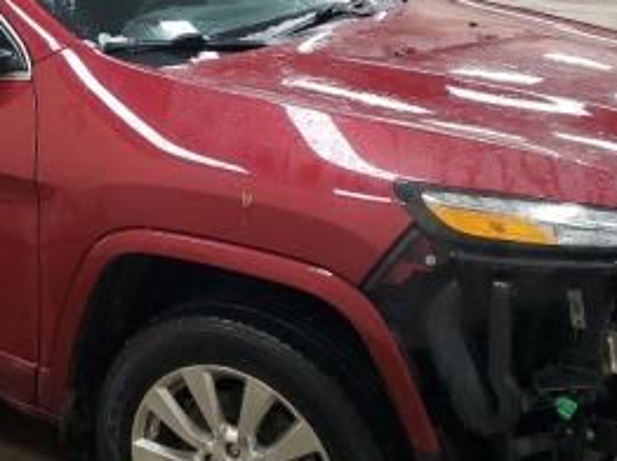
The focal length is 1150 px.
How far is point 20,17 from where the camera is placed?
8.00 ft

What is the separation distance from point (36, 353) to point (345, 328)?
2.40 feet

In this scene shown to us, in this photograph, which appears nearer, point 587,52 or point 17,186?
point 17,186

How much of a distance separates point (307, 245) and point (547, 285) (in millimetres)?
415

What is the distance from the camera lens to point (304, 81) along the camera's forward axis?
2394 millimetres

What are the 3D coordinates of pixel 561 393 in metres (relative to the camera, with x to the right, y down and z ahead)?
(0.43, 0.28, 2.12)

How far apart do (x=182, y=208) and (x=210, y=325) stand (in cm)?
24

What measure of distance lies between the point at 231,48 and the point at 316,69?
0.23 m

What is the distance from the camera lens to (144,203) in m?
2.24

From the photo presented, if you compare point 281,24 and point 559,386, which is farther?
point 281,24

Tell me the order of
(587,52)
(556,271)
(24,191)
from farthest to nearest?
(587,52) > (24,191) > (556,271)

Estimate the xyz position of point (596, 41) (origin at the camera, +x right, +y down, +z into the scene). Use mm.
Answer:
(723, -484, 3028)

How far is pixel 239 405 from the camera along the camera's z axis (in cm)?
232

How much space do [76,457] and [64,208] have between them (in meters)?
0.98

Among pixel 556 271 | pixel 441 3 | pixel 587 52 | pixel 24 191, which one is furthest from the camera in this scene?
pixel 441 3

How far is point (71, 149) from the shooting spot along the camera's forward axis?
7.60ft

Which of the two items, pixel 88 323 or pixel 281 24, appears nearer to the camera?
pixel 88 323

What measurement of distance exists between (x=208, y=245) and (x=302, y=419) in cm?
37

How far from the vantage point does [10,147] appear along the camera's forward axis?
2387 millimetres

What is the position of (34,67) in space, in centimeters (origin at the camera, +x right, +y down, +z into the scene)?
(-58, -35, 239)

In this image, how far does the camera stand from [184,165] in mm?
2200

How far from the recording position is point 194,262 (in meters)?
2.25

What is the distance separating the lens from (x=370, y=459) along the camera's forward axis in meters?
2.19
